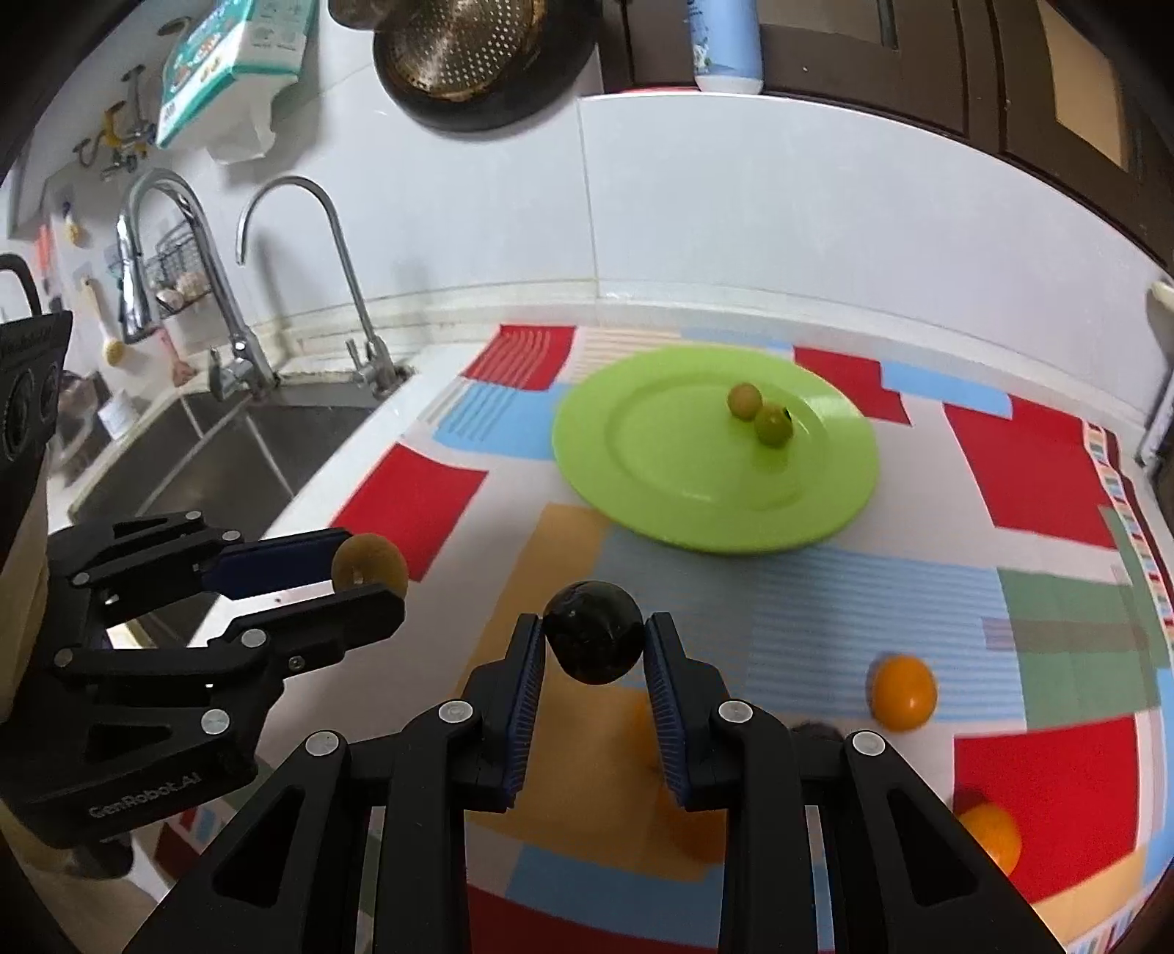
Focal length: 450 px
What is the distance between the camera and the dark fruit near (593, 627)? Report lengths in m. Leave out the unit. 0.110
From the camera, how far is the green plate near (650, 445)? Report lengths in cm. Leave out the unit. 29.7
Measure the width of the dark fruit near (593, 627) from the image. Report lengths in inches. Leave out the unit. 1.0
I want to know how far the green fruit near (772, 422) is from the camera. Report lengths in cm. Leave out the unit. 27.2
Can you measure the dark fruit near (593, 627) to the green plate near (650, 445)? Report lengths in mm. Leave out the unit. 203
